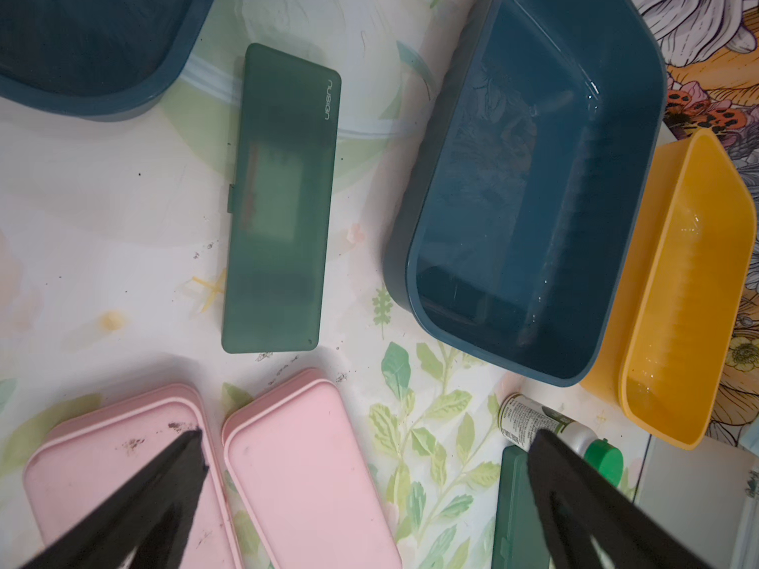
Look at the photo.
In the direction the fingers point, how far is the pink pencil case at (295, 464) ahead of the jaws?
Approximately 9.1 centimeters
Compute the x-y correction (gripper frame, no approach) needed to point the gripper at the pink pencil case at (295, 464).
5.3 centimeters left, 14.3 centimeters down
